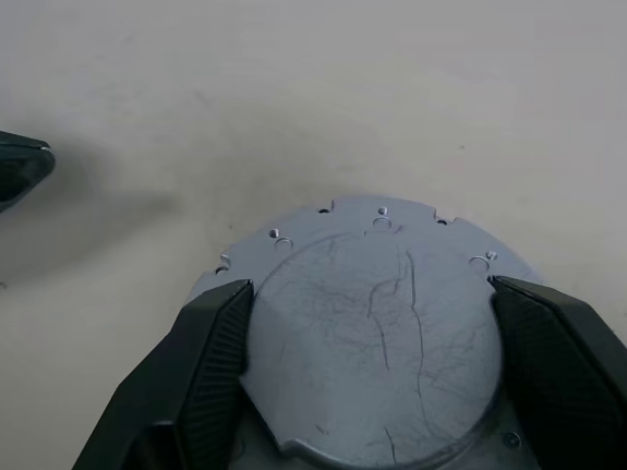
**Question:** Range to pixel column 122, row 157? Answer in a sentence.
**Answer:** The depth is 17.8cm.

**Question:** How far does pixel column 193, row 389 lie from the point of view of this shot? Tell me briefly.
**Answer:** 6.1cm.

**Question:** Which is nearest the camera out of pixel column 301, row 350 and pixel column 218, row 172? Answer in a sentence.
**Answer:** It's pixel column 301, row 350.

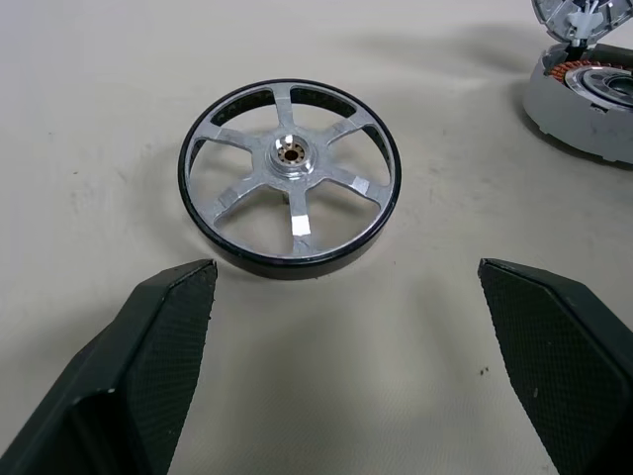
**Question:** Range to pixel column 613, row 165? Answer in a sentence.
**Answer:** The depth is 19.5cm.

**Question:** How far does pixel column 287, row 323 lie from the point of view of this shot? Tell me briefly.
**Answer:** 13.1cm.

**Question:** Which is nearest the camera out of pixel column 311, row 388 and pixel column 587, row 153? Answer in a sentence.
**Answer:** It's pixel column 311, row 388.

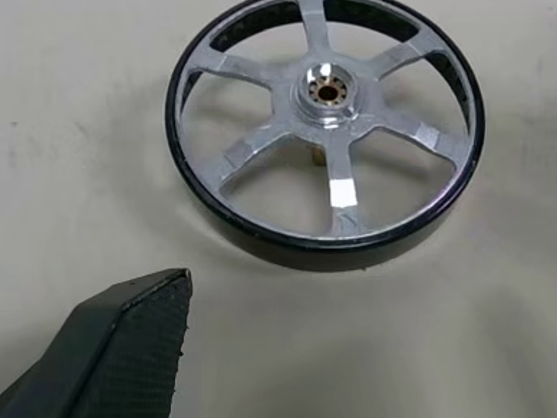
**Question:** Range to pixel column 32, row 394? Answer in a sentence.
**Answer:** The depth is 6.4cm.

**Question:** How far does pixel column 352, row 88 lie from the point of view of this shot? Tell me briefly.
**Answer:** 14.9cm.

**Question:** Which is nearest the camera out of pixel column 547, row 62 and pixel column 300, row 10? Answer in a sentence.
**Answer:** It's pixel column 300, row 10.

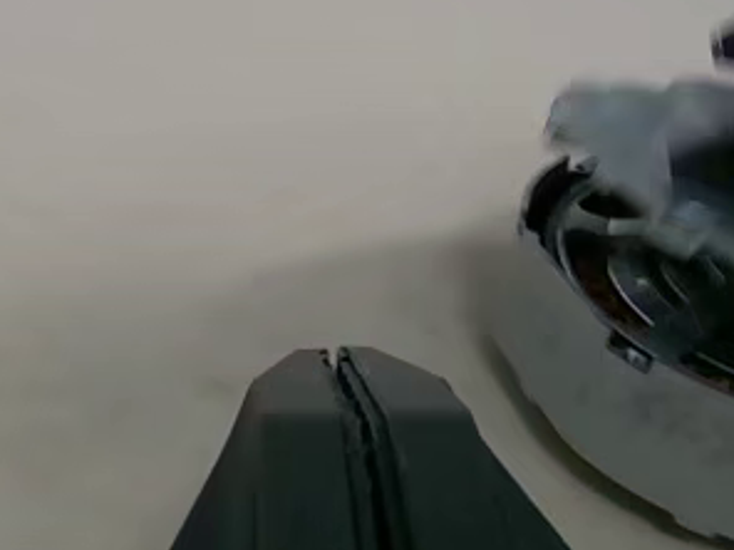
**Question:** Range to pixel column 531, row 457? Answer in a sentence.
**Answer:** The depth is 16.4cm.

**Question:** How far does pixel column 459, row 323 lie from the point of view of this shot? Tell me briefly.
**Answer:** 19.1cm.

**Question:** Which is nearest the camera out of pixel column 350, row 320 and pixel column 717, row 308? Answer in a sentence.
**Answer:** It's pixel column 717, row 308.

